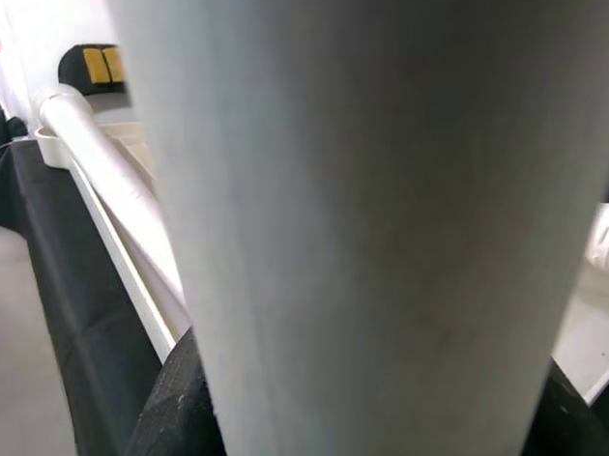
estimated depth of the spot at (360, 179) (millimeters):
43
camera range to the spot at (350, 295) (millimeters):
49
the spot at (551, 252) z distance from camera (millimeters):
51
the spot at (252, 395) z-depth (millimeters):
61
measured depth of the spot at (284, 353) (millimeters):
55
